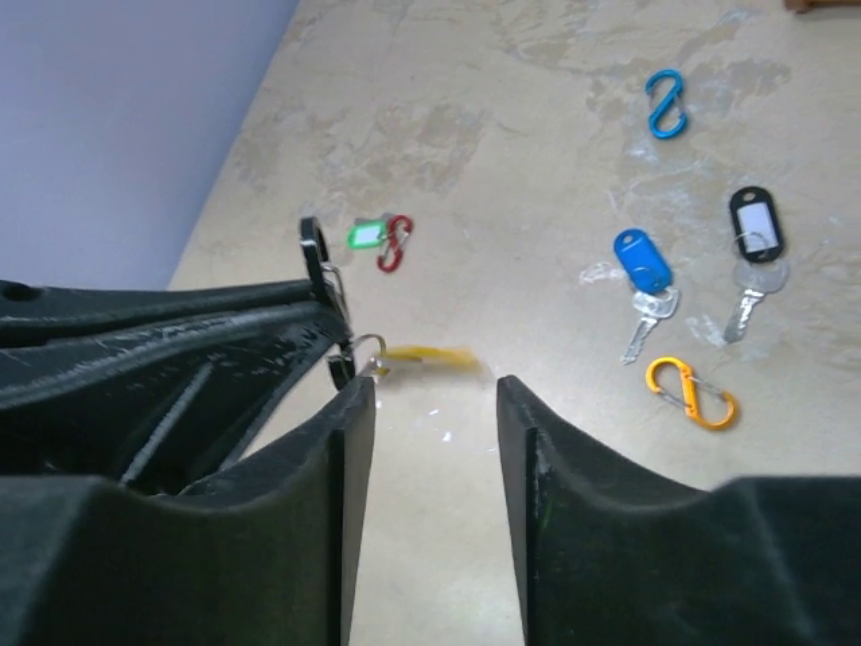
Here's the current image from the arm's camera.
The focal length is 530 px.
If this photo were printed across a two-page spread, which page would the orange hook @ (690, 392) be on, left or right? right
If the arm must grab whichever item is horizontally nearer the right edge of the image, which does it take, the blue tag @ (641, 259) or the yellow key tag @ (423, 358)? the blue tag
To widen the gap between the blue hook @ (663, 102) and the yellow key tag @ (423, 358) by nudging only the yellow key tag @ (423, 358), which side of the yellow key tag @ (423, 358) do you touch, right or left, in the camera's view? right
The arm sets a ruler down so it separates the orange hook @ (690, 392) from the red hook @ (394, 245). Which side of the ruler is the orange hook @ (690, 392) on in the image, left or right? right
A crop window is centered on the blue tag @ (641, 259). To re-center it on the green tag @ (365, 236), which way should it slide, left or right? left
